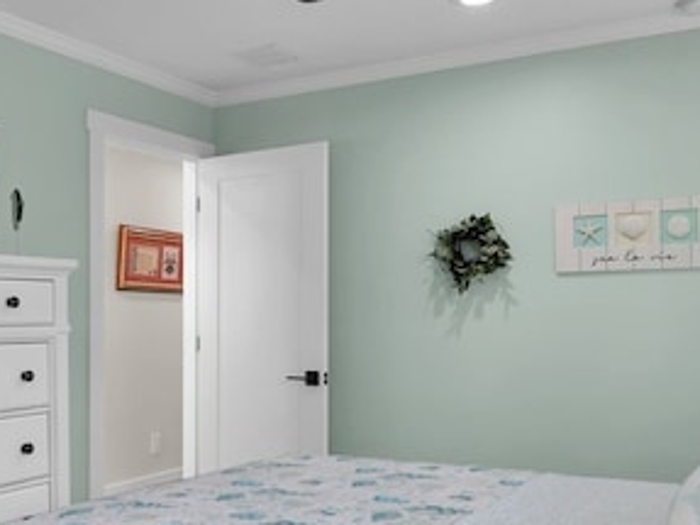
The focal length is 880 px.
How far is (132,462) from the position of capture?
5.39m

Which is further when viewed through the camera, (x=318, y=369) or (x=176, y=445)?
(x=176, y=445)

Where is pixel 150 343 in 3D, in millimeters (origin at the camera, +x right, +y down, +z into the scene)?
(-1301, 521, 5624)

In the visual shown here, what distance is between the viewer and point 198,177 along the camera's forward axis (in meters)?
4.70

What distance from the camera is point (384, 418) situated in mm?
4441

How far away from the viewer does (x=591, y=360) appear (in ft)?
13.5

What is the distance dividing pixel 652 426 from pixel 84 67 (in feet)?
9.65

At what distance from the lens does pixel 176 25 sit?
3801mm

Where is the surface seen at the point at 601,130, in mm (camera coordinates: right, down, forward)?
(1047, -550, 4156)

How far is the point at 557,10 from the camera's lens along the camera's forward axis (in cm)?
391

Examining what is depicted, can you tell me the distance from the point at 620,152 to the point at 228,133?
2002mm

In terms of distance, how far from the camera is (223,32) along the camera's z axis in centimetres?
394

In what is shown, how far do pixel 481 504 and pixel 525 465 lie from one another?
201 centimetres

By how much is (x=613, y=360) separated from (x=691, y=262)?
50 centimetres

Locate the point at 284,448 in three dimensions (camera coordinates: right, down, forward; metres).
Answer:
(-0.33, 0.92, 4.35)

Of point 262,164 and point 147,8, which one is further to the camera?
point 262,164

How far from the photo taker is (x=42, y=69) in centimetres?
378

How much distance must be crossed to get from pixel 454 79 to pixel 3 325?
98.7 inches

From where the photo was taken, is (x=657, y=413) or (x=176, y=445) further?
(x=176, y=445)

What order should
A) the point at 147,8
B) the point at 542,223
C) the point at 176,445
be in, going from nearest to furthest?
the point at 147,8 → the point at 542,223 → the point at 176,445

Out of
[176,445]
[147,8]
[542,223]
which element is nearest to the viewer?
[147,8]

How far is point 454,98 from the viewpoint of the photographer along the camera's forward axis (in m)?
4.41

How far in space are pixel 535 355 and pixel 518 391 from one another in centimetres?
18
